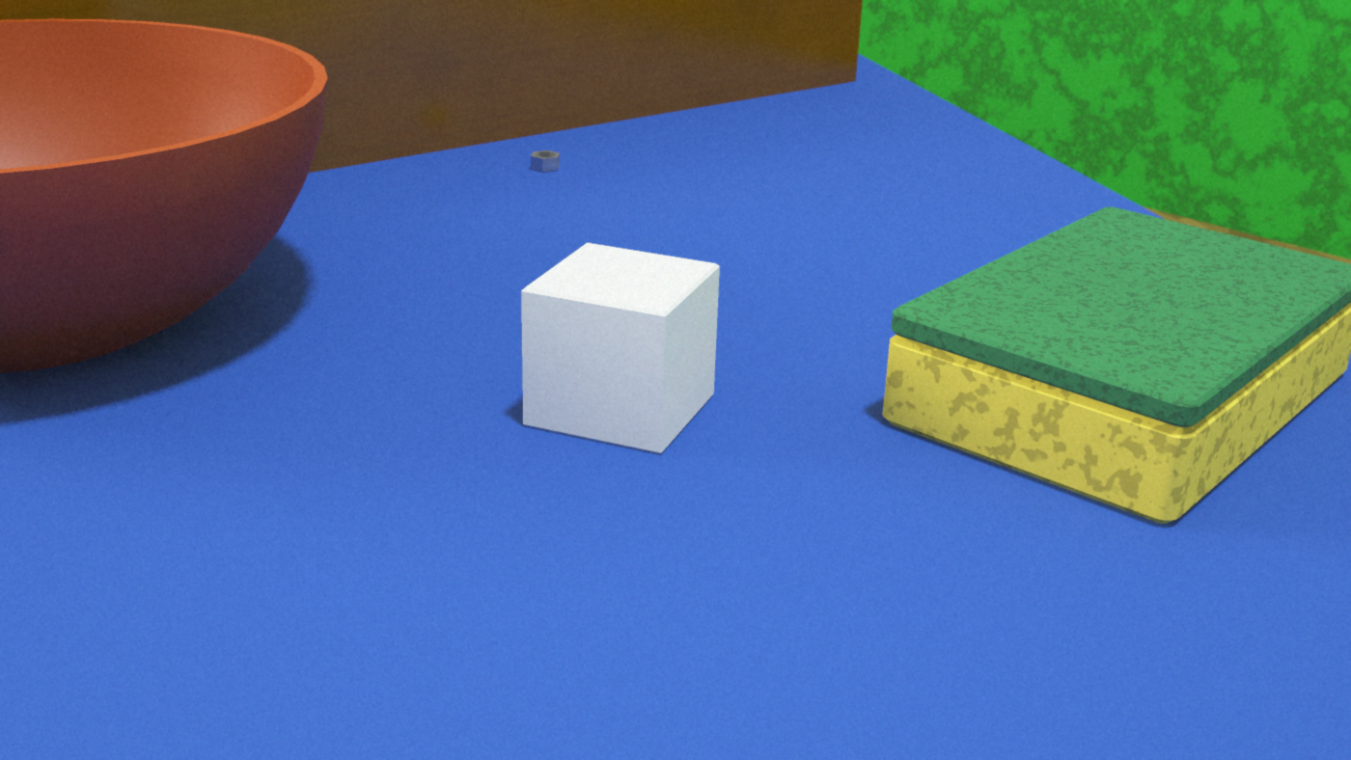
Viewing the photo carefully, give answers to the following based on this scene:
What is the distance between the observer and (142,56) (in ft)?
1.418

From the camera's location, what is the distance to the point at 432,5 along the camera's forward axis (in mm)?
518

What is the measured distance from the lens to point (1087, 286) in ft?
1.144

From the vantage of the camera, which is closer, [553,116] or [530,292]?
[530,292]

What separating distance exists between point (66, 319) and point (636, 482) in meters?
0.133

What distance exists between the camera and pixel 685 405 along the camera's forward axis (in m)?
0.336

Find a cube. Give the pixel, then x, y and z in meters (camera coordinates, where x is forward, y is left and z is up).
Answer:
[620, 345], at (0.319, 0.012, 0.007)

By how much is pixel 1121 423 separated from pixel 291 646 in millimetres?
170

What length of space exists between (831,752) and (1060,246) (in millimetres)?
185

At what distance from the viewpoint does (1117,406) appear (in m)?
0.301

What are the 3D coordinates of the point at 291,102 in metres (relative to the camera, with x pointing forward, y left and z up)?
(0.403, 0.106, 0.077)

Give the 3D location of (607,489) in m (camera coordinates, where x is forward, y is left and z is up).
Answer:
(0.311, 0.014, -0.023)

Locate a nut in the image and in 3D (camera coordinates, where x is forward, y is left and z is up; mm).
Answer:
[545,161], at (519, 46, 78)

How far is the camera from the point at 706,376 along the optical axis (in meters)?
0.347

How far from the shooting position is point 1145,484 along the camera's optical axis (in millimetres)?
302

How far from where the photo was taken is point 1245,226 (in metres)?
3.453

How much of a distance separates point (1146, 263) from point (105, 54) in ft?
0.991

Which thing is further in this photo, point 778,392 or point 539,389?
point 778,392

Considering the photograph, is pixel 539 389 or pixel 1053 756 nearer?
pixel 1053 756
